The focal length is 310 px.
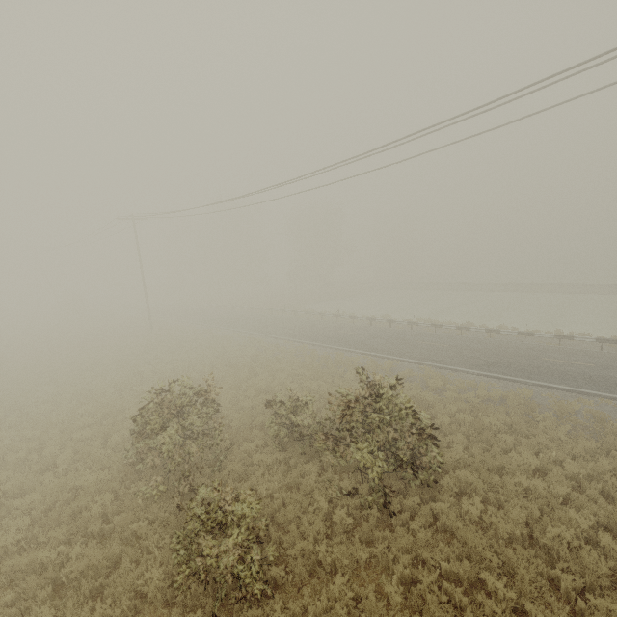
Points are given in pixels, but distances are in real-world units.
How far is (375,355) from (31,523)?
17551 mm

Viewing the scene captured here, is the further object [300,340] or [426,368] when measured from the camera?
[300,340]

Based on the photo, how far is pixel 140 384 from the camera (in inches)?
731

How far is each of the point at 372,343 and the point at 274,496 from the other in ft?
50.8

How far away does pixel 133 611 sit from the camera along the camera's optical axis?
6.42 metres

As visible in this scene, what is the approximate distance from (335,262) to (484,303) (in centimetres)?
2504

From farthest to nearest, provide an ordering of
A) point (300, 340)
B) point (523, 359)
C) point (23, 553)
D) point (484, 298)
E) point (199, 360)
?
point (484, 298) > point (300, 340) > point (199, 360) > point (523, 359) > point (23, 553)

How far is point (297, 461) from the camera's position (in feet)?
34.7

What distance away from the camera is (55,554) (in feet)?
24.2

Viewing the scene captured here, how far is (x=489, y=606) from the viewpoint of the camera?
6.02 m

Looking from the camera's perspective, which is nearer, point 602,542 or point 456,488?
point 602,542

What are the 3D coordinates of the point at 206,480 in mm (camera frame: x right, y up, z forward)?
(-3191, -5399, 9680)

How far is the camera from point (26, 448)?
12.1 meters

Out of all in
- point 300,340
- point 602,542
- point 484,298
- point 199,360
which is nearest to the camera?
point 602,542

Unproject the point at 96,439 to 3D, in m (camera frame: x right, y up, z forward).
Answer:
(-8.58, -5.30, 12.52)

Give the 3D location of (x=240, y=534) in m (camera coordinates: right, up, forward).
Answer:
(-1.35, -4.50, 6.14)

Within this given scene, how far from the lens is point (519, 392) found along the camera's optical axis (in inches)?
537

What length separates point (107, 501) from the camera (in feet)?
29.2

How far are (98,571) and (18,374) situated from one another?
2063 centimetres

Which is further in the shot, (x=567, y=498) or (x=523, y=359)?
(x=523, y=359)

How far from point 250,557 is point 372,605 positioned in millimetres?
2583
